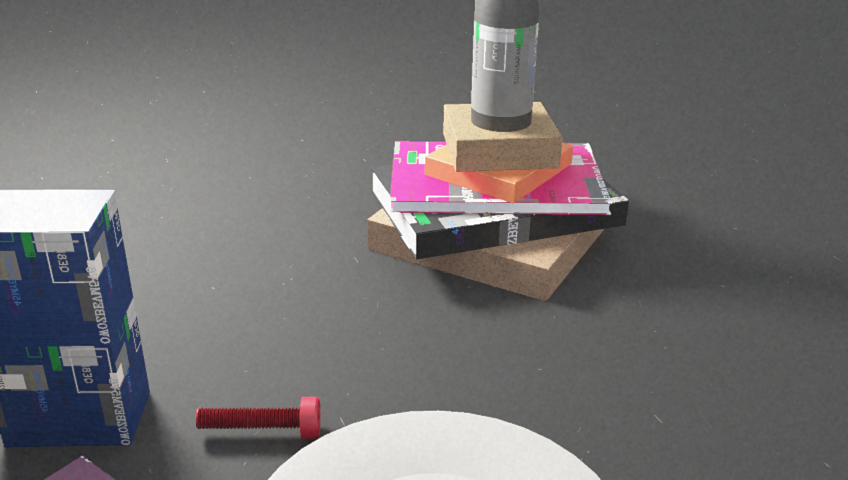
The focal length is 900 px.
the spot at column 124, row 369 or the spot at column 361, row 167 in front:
The spot at column 124, row 369.
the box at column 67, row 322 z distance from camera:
0.602 m.
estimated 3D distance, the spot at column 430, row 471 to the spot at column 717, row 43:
1.148 m.
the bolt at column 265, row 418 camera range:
0.655 m.
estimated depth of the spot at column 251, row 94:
1.299 m.
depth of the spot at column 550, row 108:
1.261 m.
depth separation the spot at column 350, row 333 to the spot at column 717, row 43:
0.756 m.
